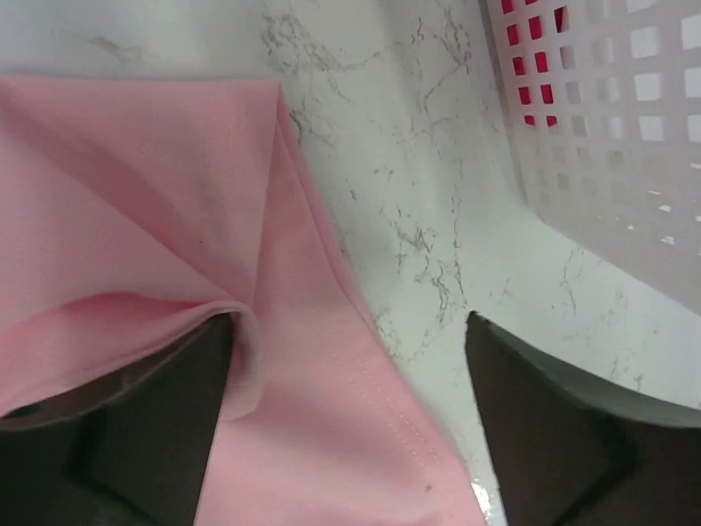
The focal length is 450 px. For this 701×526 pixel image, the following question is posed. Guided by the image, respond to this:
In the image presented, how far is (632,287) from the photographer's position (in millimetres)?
244

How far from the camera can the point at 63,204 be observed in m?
0.123

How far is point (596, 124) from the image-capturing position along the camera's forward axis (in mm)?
130

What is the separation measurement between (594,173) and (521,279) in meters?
0.079

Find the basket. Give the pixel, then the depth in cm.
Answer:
[628,161], 12.4 cm

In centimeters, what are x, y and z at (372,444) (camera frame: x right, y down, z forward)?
(1.0, 7.8, 19.1)

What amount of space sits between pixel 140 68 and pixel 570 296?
213 millimetres

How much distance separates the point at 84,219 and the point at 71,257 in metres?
0.012

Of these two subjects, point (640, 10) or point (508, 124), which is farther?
point (508, 124)

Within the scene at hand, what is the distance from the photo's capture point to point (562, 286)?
0.729 ft

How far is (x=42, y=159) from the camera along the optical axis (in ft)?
0.397

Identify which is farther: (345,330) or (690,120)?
(345,330)

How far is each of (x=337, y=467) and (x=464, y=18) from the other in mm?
186

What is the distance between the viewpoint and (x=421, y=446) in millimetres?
204

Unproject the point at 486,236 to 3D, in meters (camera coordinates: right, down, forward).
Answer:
(0.060, -0.012, 0.196)

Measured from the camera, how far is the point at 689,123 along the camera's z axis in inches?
3.97

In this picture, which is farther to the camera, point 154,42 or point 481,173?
point 481,173

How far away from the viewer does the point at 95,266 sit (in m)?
0.128
